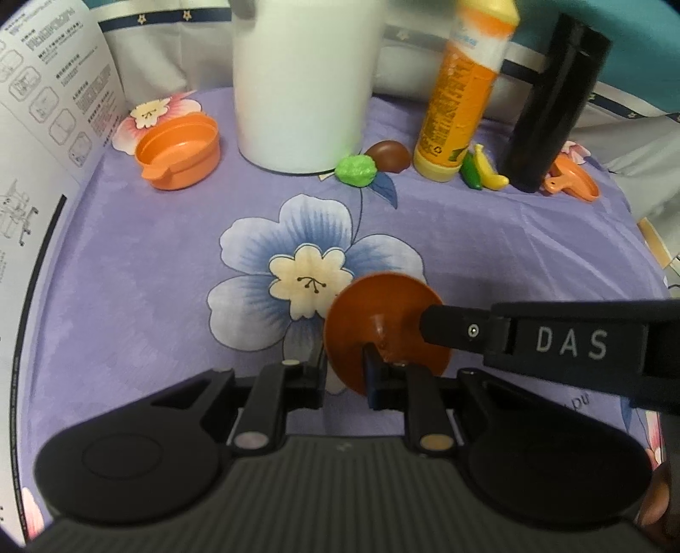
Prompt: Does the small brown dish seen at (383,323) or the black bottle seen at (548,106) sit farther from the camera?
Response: the black bottle

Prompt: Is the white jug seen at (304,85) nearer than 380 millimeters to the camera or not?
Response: yep

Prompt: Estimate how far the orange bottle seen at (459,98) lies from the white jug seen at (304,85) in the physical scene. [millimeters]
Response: 137 millimeters

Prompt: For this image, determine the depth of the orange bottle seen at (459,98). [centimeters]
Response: 23.8 centimeters

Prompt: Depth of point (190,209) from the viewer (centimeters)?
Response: 26.3 centimeters

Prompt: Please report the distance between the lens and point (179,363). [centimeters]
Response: 19.1 centimeters

